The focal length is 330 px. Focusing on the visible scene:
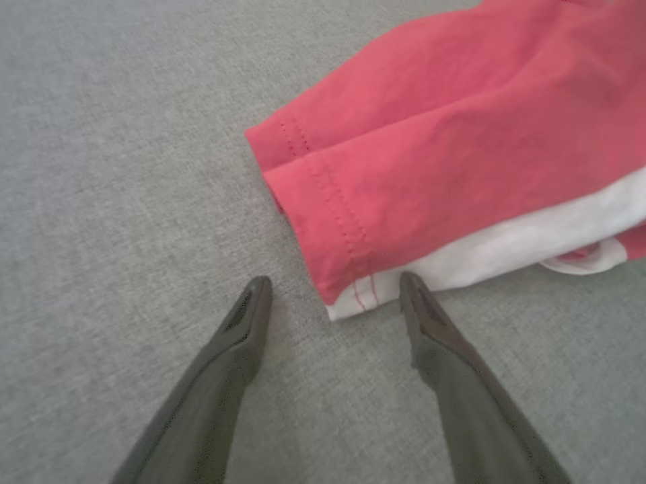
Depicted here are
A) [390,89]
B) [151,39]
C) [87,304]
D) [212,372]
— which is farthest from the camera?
[151,39]

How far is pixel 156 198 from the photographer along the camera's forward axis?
11.3 cm

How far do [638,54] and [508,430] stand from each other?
6.04 inches

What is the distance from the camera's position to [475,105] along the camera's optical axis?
9.9 cm

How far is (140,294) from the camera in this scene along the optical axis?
9.6 cm

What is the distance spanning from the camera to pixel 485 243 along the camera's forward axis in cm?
10.8

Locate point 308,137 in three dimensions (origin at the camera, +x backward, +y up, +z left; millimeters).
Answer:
(-113, 35, 5)

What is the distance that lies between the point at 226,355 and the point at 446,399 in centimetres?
5.1

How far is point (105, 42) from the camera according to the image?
15.4 cm

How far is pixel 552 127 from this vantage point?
0.343ft

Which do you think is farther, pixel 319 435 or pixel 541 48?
pixel 541 48

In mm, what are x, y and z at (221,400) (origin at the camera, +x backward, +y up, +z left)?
(-66, -33, 21)

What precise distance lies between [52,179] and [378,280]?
11.3cm

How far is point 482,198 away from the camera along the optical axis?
4.07 inches

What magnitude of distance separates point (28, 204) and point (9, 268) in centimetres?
2.3

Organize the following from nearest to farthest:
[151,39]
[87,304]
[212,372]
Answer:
[212,372]
[87,304]
[151,39]

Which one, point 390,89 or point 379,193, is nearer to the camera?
point 379,193

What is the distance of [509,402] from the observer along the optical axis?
0.06 meters

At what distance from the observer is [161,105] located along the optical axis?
136mm

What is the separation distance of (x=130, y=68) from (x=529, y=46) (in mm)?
168

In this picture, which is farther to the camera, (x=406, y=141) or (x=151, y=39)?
(x=151, y=39)

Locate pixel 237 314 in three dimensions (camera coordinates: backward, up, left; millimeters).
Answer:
(-90, -20, 23)

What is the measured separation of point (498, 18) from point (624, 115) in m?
0.06
